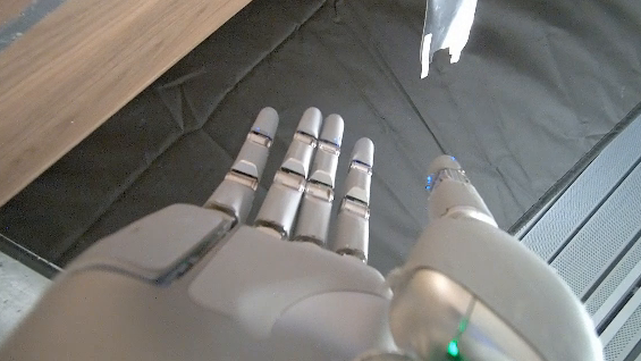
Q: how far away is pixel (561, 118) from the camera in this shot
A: 25.9 in from the camera.
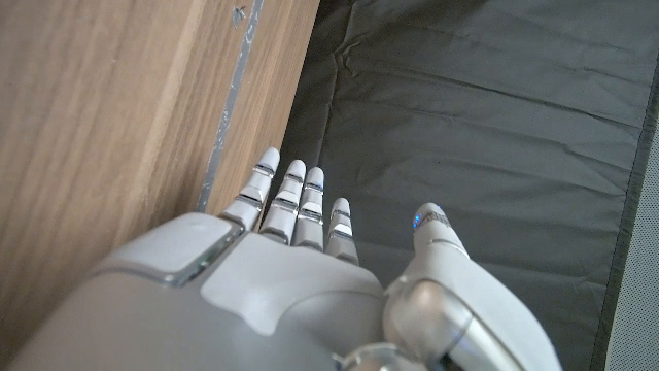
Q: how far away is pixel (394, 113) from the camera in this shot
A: 20.0 in from the camera.
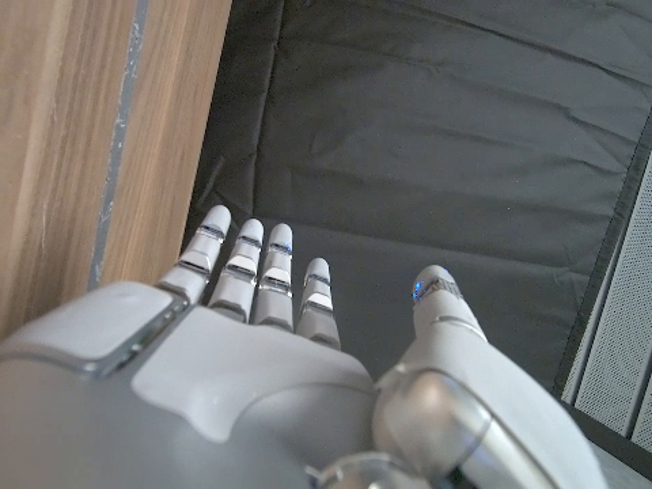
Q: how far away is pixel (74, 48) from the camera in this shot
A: 6.7 in from the camera.
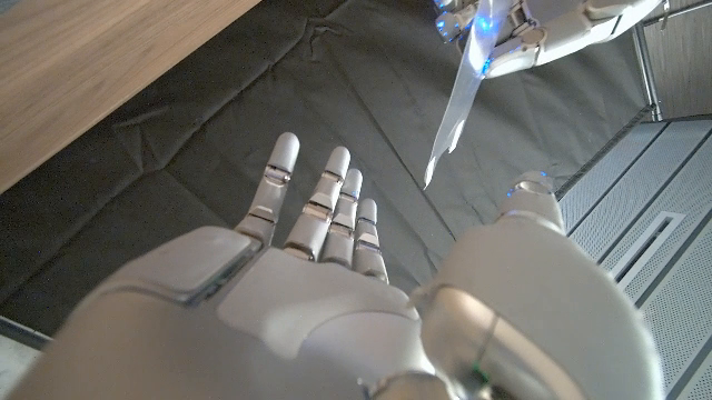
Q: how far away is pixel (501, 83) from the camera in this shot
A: 25.5 in from the camera.
